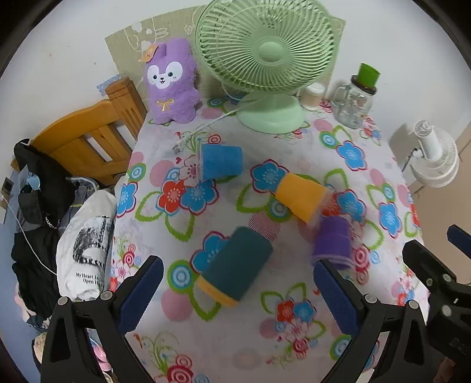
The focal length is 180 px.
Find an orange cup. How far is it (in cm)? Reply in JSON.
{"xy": [300, 197], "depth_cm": 26.2}
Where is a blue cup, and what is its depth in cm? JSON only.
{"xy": [220, 162], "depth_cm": 29.9}
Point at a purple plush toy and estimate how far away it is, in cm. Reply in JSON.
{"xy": [172, 82], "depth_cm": 31.8}
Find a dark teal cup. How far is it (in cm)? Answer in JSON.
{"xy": [235, 268], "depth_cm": 22.9}
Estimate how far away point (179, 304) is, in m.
0.257
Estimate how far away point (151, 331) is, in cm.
23.4
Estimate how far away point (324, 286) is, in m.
0.092
